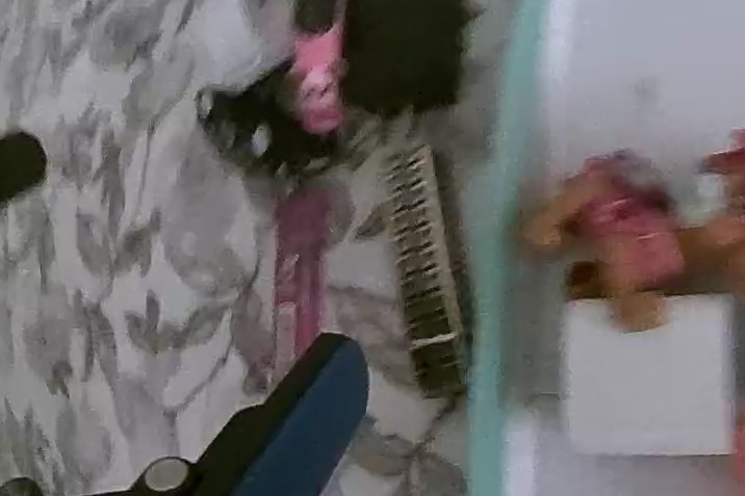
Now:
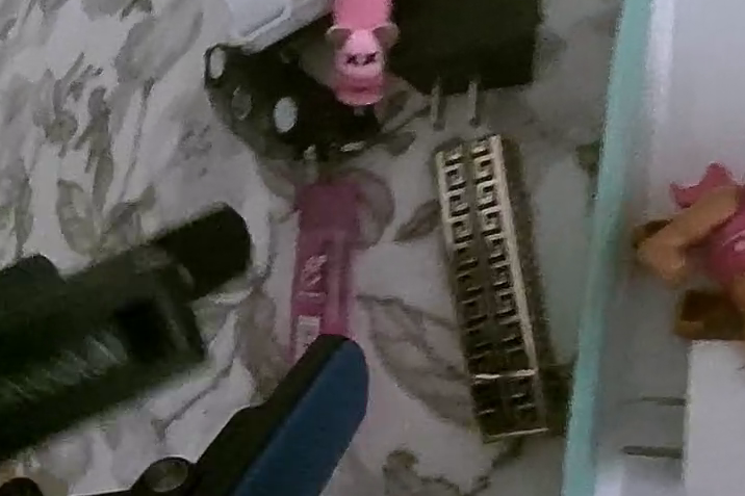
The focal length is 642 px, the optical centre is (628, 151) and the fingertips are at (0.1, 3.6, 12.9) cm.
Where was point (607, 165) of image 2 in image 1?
[500, 165]
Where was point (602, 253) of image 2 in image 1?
[498, 234]
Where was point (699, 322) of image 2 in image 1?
[583, 287]
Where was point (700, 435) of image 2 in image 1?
[577, 379]
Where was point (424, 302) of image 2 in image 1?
[379, 289]
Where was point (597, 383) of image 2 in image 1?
[501, 341]
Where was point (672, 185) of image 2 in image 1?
[560, 176]
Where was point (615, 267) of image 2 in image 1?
[512, 246]
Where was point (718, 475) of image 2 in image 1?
[592, 413]
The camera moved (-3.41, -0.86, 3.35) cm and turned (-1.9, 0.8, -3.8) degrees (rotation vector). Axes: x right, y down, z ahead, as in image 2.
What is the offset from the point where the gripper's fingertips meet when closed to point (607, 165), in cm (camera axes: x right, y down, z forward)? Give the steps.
In image 1: (500, 165)
Lens distortion: small
Without the rotation = (500, 165) rotated by (1.9, -0.8, 3.8) degrees = (491, 135)
Disparity in x = 491 - 607 = -116 px
Pixels from centre = 491 - 628 = -137 px
Depth = (focal length * move right - pixels from centre * move ahead) / disparity = (642 * (-3.41) - (-137) * 3.35) / (-116) = (-2189.22 - (-458.95)) / (-116) = -1730.27 / (-116) = 14.9 cm
Right of the camera = (x - centre x) * depth / focal length = (607 - 628) * 14.9 / 642 = -0.5 cm
Down from the camera = (y - centre y) * depth / focal length = (165 - 151) * 14.9 / 642 = 0.3 cm
Offset = (right, down, depth) - fingertips = (-0.5, 0.3, 14.9) - (0.1, 3.6, 12.9) = (-0.6, -3.3, 2.0) cm
Would closing now pinch that exact spot? no
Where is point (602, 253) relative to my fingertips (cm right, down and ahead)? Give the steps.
In image 1: (498, 234)
Lens distortion: small
Without the rotation = (498, 234) rotated by (1.9, -0.8, 3.8) degrees = (485, 204)
Disparity in x = 485 - 602 = -117 px
Pixels from centre = 485 - 628 = -143 px
Depth = (focal length * move right - pixels from centre * move ahead) / disparity = (642 * (-3.41) - (-143) * 3.35) / (-117) = (-2189.22 - (-479.05)) / (-117) = -1710.17 / (-117) = 14.6 cm
Right of the camera = (x - centre x) * depth / focal length = (602 - 628) * 14.6 / 642 = -0.6 cm
Down from the camera = (y - centre y) * depth / focal length = (253 - 151) * 14.6 / 642 = 2.3 cm
Offset = (right, down, depth) - fingertips = (-0.6, 2.3, 14.6) - (0.1, 3.6, 12.9) = (-0.7, -1.3, 1.7) cm
Would closing now pinch that exact spot? no
